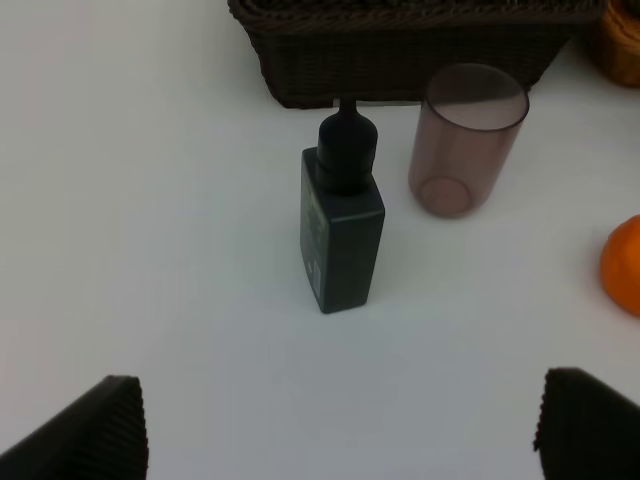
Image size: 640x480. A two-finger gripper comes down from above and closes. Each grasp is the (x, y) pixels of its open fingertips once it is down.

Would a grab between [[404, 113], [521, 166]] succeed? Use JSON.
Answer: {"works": true}

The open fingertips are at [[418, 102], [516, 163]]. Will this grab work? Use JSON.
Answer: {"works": true}

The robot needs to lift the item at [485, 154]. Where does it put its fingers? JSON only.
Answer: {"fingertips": [[403, 115], [531, 150]]}

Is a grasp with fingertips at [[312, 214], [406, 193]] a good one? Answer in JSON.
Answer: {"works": false, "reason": "slips"}

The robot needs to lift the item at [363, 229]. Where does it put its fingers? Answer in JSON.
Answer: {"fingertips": [[299, 177], [391, 160]]}

